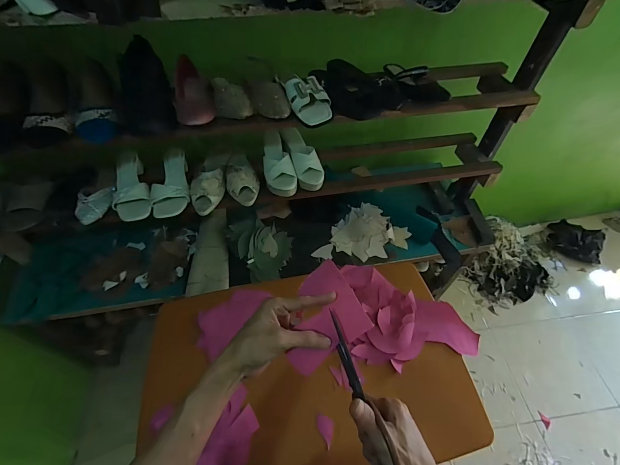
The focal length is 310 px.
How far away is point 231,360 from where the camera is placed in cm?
37.1

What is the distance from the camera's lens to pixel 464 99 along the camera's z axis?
0.810 m

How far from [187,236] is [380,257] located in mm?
654

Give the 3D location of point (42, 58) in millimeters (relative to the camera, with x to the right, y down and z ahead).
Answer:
(-535, -348, 619)

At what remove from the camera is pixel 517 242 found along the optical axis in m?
1.773

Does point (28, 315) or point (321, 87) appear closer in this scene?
point (321, 87)

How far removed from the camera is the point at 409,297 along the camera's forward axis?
0.837m

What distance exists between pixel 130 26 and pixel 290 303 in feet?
2.387

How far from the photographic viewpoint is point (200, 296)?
2.724 feet

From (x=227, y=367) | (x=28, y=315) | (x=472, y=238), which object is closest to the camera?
(x=227, y=367)

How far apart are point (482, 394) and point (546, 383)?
0.975 ft

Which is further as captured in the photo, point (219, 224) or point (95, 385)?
point (95, 385)

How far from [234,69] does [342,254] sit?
64.7 cm

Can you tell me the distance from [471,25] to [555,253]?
1497 mm

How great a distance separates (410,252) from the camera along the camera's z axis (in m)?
1.120

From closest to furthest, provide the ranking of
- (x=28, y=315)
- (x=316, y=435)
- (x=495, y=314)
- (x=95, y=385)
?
(x=316, y=435), (x=28, y=315), (x=95, y=385), (x=495, y=314)

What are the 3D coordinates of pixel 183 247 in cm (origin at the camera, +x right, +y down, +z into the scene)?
(-40.0, 4.6, 97.9)

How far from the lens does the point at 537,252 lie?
1756mm

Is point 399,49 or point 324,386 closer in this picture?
point 324,386

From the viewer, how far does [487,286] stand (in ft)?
5.318

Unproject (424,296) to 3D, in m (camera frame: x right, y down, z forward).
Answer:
(0.316, 0.176, 0.854)

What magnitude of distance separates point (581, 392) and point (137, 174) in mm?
1899

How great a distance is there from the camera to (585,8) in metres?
0.652
